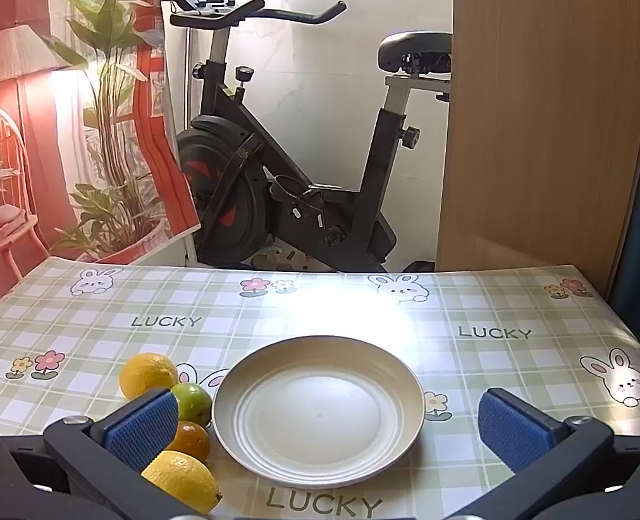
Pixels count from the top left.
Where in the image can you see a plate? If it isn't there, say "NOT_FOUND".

(x=317, y=408)

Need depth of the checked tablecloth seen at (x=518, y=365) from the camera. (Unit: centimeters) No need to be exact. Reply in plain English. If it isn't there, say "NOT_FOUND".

In camera coordinates, the checked tablecloth seen at (x=518, y=365) has a depth of 47 centimetres.

